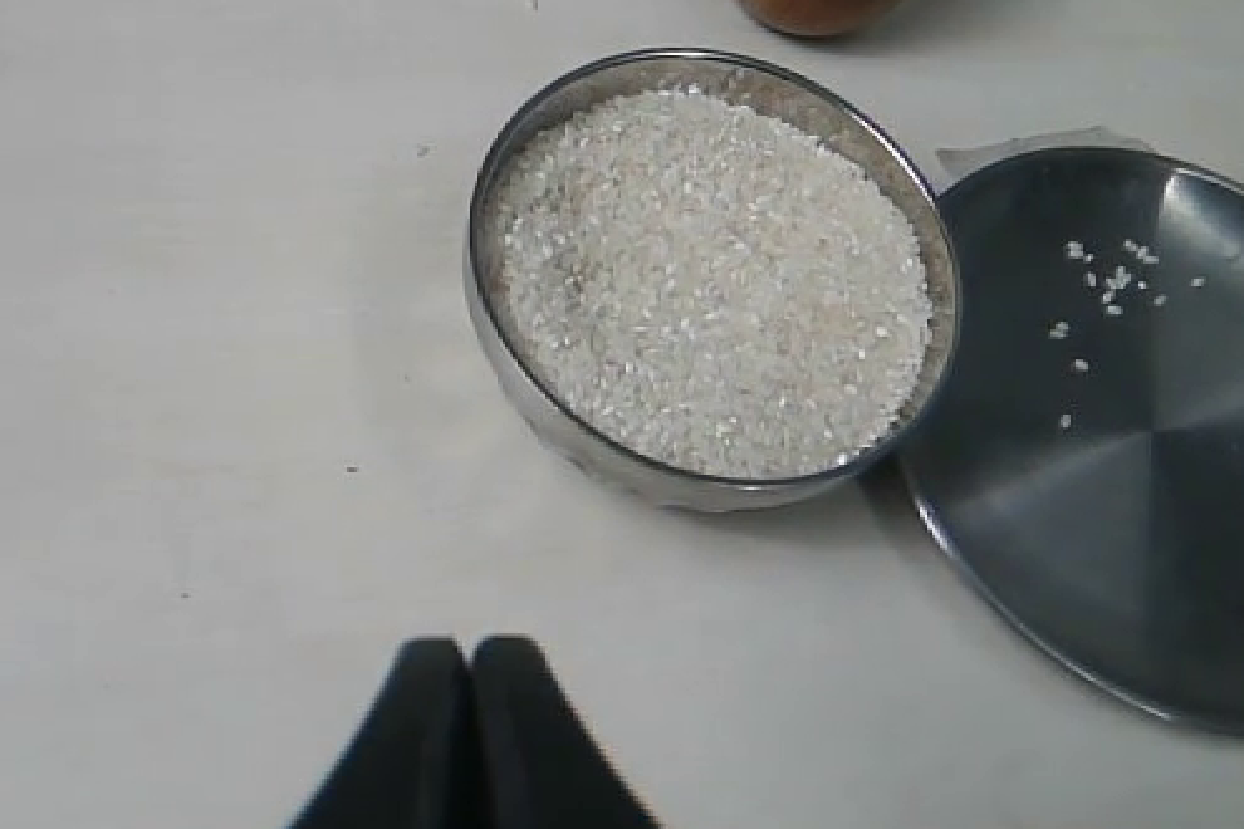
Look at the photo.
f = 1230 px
**Grasp planning: width of the steel bowl at column 745, row 81? In inches, please.**
5.5 inches

**Grasp planning: width of the rice at column 712, row 285? In inches, please.**
5.0 inches

